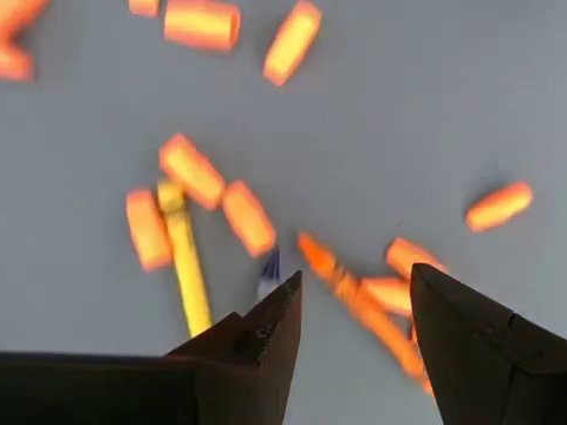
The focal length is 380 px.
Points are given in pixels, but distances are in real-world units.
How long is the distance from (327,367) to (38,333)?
10.9 centimetres

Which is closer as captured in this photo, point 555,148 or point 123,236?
point 123,236

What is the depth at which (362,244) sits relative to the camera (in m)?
0.155

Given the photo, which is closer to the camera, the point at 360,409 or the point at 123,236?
the point at 123,236

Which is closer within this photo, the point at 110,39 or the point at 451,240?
the point at 110,39

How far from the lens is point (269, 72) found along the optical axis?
0.465 feet

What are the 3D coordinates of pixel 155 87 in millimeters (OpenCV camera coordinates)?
(-45, -44, 138)

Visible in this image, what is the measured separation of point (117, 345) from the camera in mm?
145

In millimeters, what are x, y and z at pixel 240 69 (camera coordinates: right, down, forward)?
(-15, -52, 141)

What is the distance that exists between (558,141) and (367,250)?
0.334 ft

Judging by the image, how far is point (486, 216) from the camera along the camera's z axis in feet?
0.512

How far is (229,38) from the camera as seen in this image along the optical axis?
0.436 feet

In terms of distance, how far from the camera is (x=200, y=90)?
14.0 cm

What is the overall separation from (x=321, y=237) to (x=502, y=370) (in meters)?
0.096

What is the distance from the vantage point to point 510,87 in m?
0.157

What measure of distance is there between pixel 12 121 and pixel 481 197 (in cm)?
17.9

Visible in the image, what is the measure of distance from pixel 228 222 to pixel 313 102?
0.056 metres

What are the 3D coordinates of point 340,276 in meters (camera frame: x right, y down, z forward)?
(0.023, 0.026, 0.152)

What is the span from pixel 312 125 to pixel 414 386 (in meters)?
0.122

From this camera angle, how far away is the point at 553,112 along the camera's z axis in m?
0.161

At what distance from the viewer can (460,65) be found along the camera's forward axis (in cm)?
15.3
